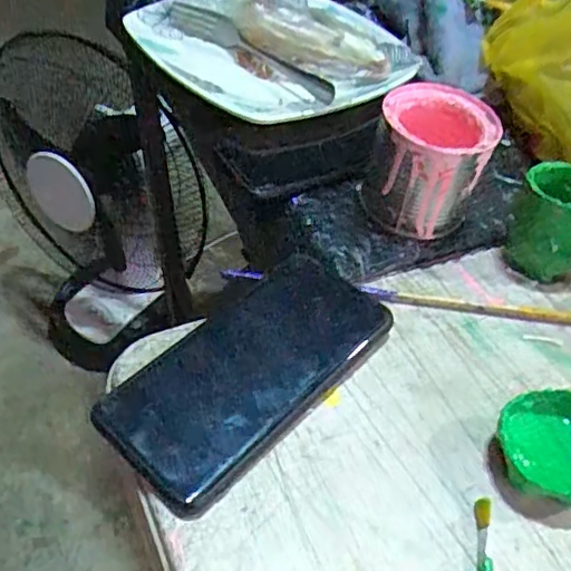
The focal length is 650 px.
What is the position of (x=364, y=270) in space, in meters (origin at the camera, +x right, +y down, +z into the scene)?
(0.049, -0.009, 0.410)

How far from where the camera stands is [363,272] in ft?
1.340

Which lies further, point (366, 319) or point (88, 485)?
point (88, 485)

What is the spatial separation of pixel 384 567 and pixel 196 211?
2.139 feet

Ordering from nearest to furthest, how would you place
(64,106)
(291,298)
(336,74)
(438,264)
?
(291,298) → (438,264) → (336,74) → (64,106)

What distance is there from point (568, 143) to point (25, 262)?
123.6 cm

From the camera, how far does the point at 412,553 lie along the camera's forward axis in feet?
0.971

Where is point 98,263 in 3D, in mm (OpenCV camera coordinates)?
(-381, -44, 1315)

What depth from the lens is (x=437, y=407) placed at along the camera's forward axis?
1.147ft

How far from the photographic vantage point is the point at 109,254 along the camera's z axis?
4.338 ft

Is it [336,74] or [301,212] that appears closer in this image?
[301,212]

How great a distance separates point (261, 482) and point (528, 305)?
204 mm

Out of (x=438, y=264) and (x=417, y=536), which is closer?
(x=417, y=536)

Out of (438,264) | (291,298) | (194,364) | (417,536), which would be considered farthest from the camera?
(438,264)

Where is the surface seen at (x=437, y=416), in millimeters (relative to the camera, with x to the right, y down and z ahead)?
(79, 68, 346)

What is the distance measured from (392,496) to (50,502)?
93.2 centimetres

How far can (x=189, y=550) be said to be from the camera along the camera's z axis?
0.286 metres

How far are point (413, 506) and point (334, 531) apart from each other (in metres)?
0.041

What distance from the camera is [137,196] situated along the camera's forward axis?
3.846 ft

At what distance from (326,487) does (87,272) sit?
1.108 m

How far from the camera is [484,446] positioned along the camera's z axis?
33.5cm

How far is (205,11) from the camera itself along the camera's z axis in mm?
539

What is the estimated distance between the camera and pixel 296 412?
0.335 meters
